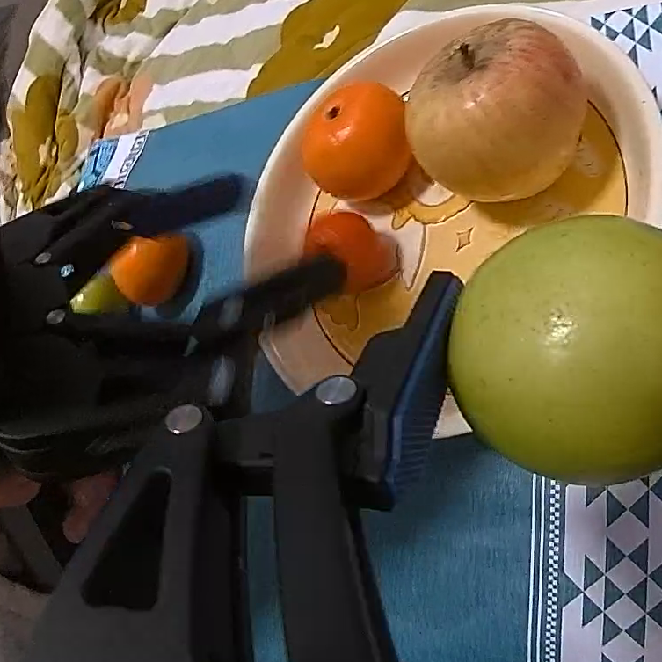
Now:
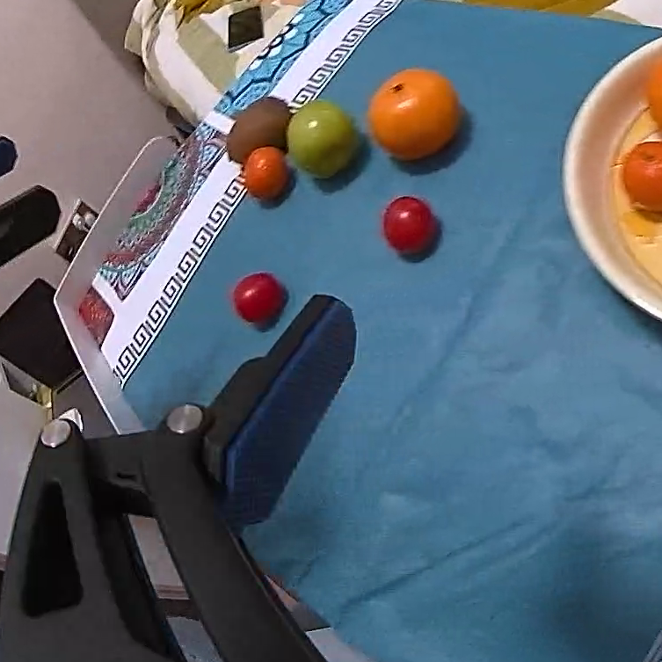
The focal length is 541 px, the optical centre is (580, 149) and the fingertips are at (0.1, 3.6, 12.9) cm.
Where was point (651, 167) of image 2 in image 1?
[321, 244]
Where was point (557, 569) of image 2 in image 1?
out of view
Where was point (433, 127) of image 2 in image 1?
[162, 268]
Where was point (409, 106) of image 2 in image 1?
[136, 257]
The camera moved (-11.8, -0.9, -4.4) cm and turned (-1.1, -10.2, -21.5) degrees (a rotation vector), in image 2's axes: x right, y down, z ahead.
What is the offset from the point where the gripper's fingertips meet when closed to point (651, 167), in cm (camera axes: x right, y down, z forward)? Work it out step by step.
In image 1: (321, 244)
Lens distortion: too large to triangulate
Depth ≈ 26.9 cm
Right of the camera = (x − centre x) × depth / focal length = (651 − 580) × 26.9 / 541 = 3.5 cm
Down from the camera = (y − centre y) × depth / focal length = (167 − 149) × 26.9 / 541 = 0.9 cm
From the fingertips = (right, down, depth) − fingertips = (3.5, 0.9, 26.9) − (0.1, 3.6, 12.9) = (3.4, -2.7, 14.0) cm
Would the fingertips close on that exact spot? no
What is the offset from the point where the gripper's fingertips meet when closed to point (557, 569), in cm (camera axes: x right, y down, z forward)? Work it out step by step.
In image 1: out of view, so can't triangulate
Depth ≈ 19.0 cm
Right of the camera ≈ -1.0 cm
Down from the camera ≈ 19.0 cm
From the fingertips = (right, down, depth) − fingertips = (-1.0, 19.0, 19.0) − (0.1, 3.6, 12.9) = (-1.1, 15.4, 6.1) cm
Would the fingertips close on that exact spot? no
